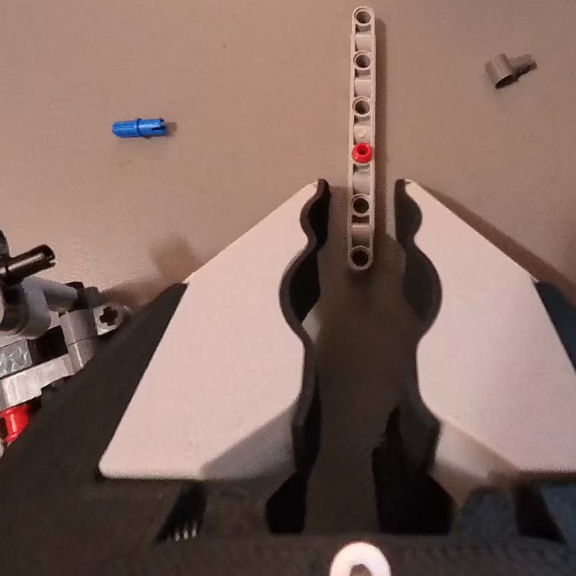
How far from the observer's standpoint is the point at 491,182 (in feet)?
0.484

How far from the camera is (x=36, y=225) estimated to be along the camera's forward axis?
0.162m

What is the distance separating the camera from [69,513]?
0.066m

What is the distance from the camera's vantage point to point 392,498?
14.0cm

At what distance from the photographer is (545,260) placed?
0.143m

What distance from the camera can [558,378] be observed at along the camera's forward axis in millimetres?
71

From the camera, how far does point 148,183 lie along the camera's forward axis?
16.0 cm

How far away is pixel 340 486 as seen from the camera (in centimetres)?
14.3
